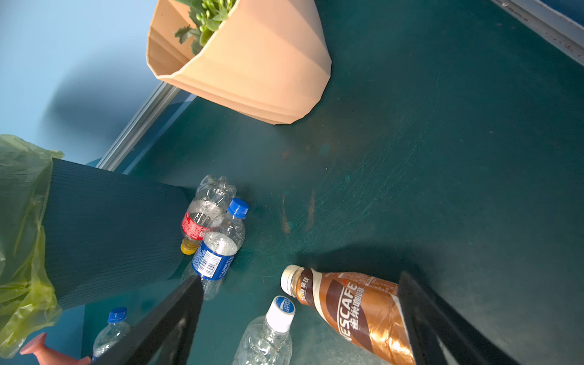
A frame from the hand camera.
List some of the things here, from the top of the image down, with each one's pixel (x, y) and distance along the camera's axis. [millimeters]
- beige flower pot: [270, 62], 210 mm
- clear plastic bottle: [213, 196], 324 mm
- dark blue trash bin: [108, 233], 311 mm
- clear plastic bottle: [225, 235], 312 mm
- brown Nescafe bottle: [365, 310], 178 mm
- clear plastic bottle: [266, 340], 236 mm

